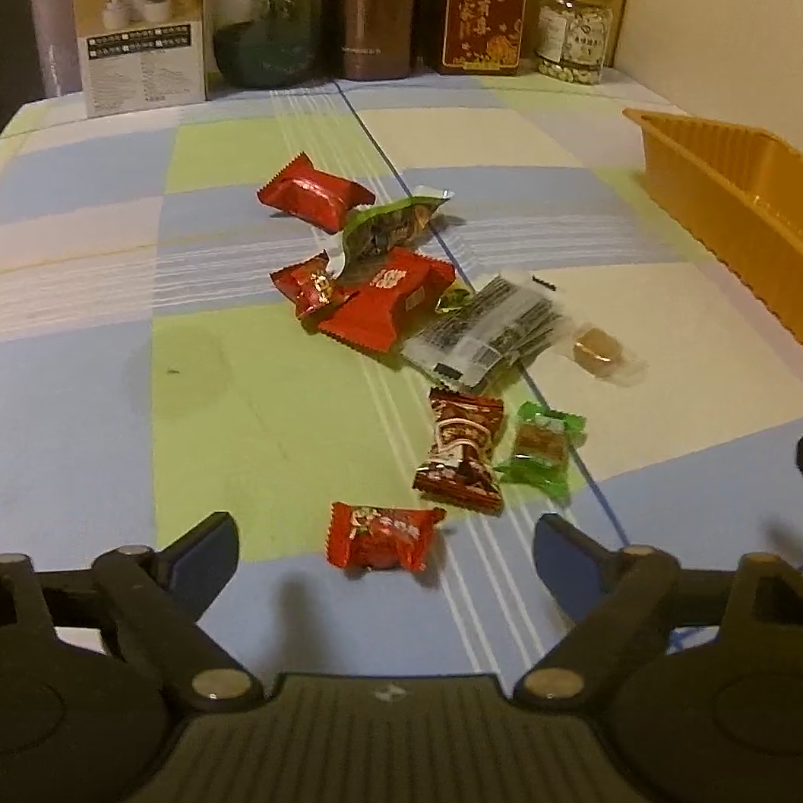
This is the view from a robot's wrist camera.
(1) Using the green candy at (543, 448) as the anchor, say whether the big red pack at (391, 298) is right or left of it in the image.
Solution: left
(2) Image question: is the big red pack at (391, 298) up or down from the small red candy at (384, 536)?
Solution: up
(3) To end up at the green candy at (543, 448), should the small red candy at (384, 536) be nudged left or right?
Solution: right
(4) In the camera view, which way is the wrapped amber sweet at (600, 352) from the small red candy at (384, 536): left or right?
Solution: right
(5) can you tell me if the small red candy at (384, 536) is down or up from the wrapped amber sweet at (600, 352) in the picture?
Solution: down
